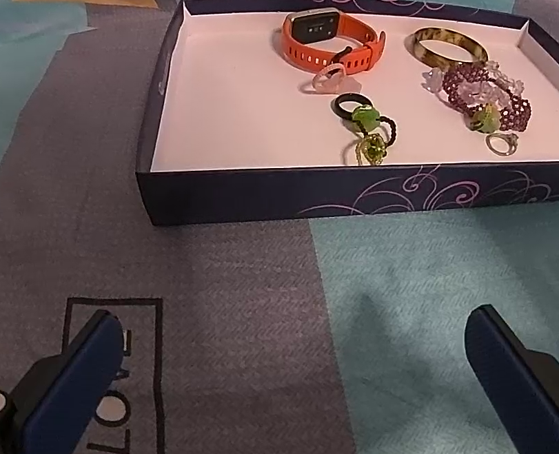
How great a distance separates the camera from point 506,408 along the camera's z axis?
0.081 m

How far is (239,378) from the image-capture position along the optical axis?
0.141 metres

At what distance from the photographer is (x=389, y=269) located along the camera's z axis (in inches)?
6.77

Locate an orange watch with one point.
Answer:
(332,40)

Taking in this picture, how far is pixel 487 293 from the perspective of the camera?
16.4cm

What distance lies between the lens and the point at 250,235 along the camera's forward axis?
7.13 inches

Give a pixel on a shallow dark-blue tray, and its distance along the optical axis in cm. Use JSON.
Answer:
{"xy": [401, 191], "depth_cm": 17.8}

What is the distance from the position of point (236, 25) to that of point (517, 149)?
0.214 m

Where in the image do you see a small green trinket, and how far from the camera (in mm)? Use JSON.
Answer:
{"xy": [370, 151], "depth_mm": 212}

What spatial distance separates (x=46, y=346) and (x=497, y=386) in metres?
0.151

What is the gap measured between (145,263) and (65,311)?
0.039 m

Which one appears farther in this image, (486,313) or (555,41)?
(555,41)

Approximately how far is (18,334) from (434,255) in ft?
0.584

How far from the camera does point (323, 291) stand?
0.165 meters

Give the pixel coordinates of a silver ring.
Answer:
(501, 143)

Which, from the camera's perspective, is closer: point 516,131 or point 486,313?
point 486,313

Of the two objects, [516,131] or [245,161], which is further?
[516,131]

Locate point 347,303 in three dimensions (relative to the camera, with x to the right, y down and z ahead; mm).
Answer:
(26, 30, 162)

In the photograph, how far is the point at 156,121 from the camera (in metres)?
0.190

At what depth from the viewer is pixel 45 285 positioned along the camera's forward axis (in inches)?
6.23

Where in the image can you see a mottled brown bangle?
(446, 47)

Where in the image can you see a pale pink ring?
(329,81)

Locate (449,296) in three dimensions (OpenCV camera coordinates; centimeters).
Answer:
(7.0, 3.0, 16.4)
